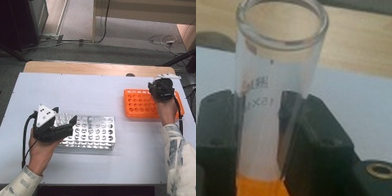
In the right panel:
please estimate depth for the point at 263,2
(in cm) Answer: 7.5 centimeters
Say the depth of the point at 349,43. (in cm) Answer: 31.2 centimeters
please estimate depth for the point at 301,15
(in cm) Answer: 7.7 centimeters
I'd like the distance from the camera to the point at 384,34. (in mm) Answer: 330 millimeters
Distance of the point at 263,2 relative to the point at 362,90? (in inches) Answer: 7.3 inches
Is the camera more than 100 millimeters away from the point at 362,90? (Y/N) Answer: Y
